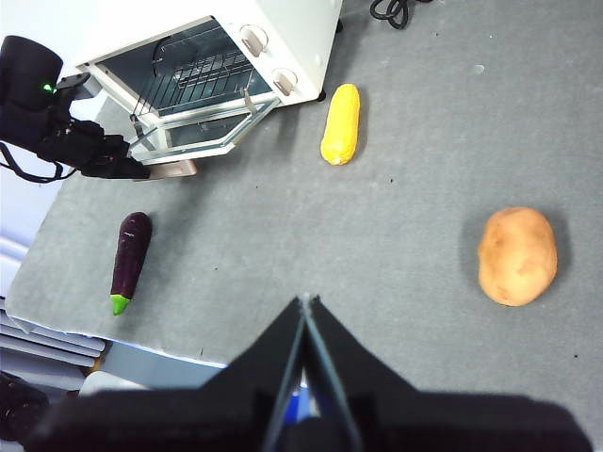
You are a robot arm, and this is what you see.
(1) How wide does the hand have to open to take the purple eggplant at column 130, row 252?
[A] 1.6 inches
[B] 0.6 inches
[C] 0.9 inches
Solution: A
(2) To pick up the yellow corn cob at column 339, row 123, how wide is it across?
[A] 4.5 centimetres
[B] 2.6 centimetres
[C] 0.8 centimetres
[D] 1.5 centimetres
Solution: A
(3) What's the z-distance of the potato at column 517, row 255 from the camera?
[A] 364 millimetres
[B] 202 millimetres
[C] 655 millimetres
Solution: A
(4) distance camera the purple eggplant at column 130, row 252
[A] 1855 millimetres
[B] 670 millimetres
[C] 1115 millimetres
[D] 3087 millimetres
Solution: B
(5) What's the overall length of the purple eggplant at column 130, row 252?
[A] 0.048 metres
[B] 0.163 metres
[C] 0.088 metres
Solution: B
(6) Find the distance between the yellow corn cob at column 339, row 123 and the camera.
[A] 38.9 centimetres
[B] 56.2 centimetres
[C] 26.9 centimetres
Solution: B
